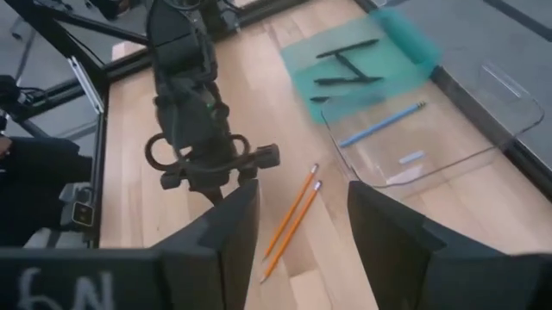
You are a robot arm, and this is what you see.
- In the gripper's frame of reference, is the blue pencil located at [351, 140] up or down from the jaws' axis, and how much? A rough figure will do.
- 98 mm down
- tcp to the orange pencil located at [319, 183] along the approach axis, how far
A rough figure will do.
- 334 mm
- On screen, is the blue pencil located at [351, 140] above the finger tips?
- yes
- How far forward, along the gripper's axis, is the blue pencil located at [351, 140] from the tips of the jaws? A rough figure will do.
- 391 mm
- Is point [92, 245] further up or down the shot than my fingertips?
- down
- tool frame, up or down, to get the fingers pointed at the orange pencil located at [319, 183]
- down
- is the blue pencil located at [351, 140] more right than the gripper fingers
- yes
